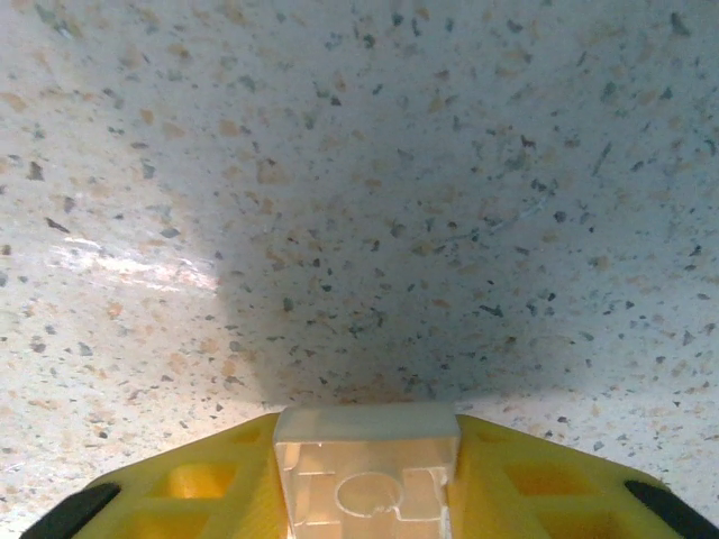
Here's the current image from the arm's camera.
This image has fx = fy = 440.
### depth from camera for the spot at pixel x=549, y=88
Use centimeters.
7.1 centimeters.

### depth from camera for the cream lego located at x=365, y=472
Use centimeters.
8.2 centimeters.

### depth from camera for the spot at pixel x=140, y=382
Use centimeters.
9.8 centimeters.

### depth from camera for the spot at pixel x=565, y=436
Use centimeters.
10.8 centimeters.

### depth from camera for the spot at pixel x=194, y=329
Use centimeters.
9.2 centimeters.

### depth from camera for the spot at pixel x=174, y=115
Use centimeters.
7.2 centimeters.

